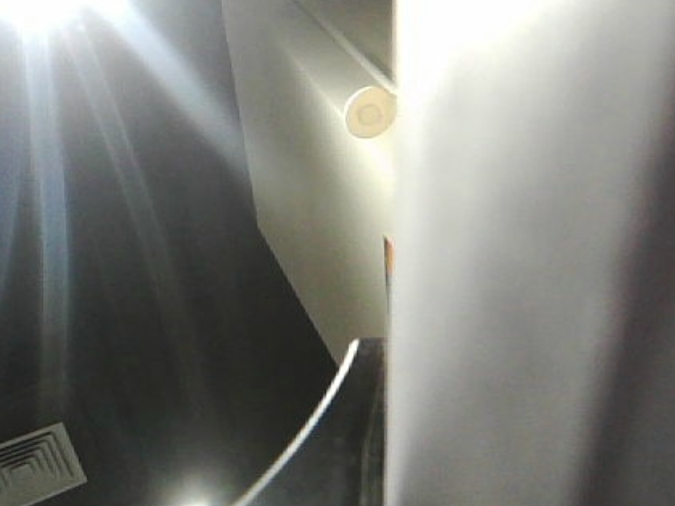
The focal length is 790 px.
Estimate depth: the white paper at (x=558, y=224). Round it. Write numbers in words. Five centimetres
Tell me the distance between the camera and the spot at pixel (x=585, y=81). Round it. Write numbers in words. Five centimetres
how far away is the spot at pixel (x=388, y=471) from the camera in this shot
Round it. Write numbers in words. Eight centimetres
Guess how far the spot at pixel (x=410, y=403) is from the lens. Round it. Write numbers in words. Eight centimetres
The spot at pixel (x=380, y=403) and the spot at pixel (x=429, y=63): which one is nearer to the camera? The spot at pixel (x=429, y=63)
